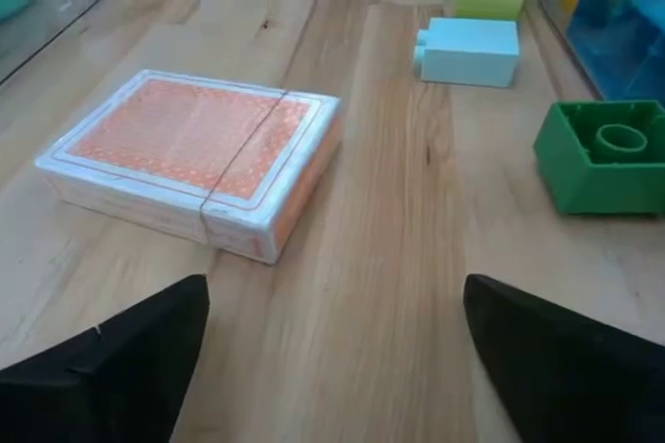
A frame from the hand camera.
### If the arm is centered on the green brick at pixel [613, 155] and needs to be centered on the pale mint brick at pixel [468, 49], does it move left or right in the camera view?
left

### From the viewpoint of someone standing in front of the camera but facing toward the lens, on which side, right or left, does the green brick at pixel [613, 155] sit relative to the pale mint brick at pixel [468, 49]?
left

